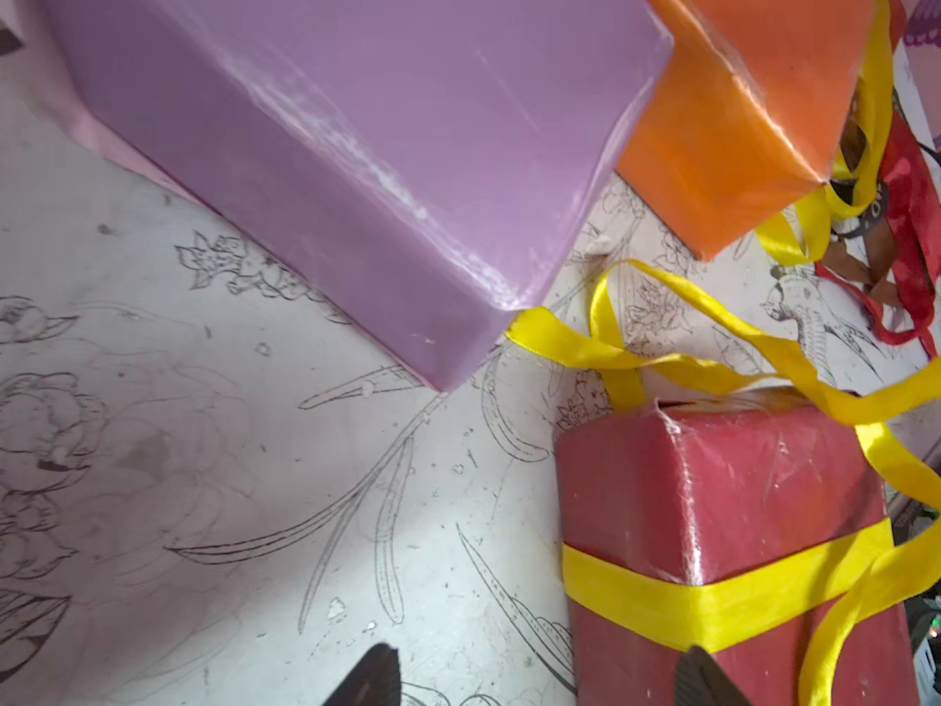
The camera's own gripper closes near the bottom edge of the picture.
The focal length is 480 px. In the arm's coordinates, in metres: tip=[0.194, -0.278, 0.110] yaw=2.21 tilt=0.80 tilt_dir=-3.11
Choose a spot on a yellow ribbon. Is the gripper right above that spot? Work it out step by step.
Yellow ribbon: at (715, 611)
Spot straight below the gripper: (407, 585)
Error right in the image ≈ 0.079 m
Error up in the image ≈ -0.003 m
Image right, in the arm's axes = (cos(yaw), sin(yaw)) = (cos(2.21), sin(2.21)) = (-0.597, 0.803)
Image up, in the arm's axes = (-sin(yaw), cos(yaw)) = (-0.803, -0.597)
Move = error right × image right + error up × image up = 0.079 × (-0.597, 0.803) + (-0.003) × (-0.803, -0.597) = (-0.045, 0.065) m
Goal = tip + move = (0.194, -0.278) + (-0.045, 0.065) = (0.149, -0.213) m
Length of the move = √((-0.045)² + 0.065²) = 0.079 m
Lined up (within 0.02 m)? 0.079 ≥ 0.02, so no
